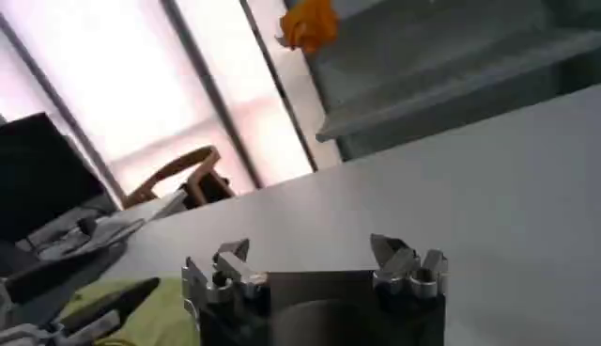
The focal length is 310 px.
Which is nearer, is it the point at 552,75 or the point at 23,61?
the point at 552,75

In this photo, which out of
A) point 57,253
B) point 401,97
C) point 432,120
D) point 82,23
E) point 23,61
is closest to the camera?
point 57,253

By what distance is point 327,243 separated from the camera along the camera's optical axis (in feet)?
1.284

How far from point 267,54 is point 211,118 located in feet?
3.553

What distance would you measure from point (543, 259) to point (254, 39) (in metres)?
1.696

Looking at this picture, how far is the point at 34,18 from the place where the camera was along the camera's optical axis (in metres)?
1.984

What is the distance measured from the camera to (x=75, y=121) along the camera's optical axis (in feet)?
7.517

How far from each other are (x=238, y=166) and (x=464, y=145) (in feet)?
5.766

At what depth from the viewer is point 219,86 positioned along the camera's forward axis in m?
1.857

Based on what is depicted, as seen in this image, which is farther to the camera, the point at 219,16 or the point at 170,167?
the point at 170,167

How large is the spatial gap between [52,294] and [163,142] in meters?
1.695

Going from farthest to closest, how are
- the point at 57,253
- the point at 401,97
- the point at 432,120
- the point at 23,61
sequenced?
the point at 23,61 > the point at 432,120 > the point at 401,97 > the point at 57,253

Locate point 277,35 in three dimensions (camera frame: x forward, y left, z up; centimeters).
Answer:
(112.4, 9.7, 52.0)

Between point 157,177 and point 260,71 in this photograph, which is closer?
point 260,71

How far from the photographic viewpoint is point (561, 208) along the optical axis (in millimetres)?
281

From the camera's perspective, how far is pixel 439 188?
15.53 inches

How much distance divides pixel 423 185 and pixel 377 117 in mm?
714

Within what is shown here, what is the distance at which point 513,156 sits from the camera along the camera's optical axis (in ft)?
1.270

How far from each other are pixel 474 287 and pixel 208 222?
516 millimetres

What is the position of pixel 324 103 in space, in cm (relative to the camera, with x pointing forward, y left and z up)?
(148.7, -9.6, 35.8)

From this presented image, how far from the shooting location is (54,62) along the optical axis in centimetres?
210.2

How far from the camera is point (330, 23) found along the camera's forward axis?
98.8 cm

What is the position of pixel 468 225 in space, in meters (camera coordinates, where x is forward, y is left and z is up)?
(0.312, -0.165, -0.046)
